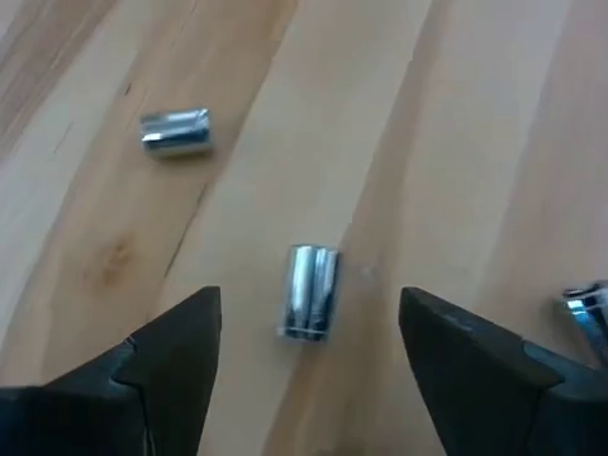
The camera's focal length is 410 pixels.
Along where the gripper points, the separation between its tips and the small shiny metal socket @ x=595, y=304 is 7 mm.
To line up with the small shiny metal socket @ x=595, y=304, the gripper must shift right.
